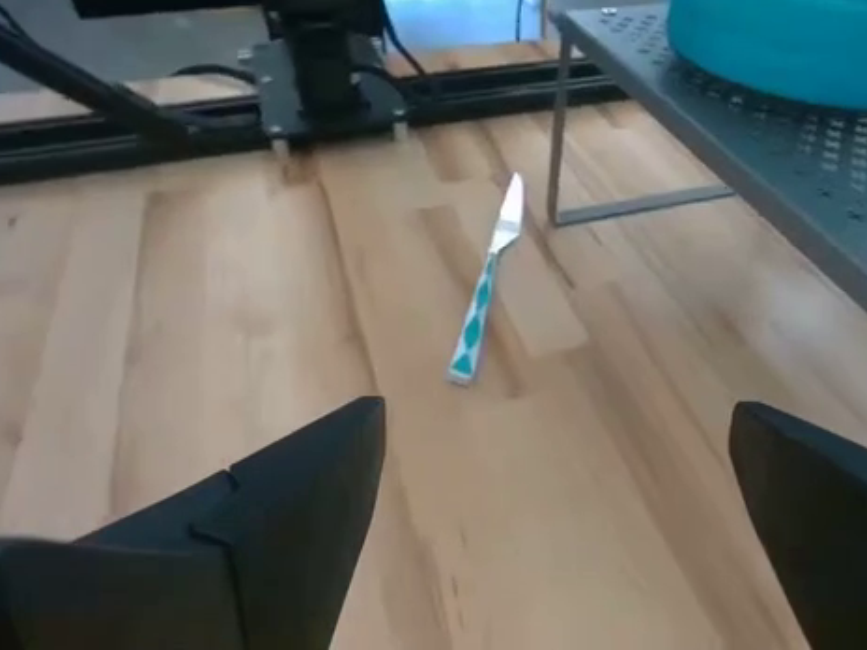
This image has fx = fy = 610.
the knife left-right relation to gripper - left
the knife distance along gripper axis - 35.9 cm
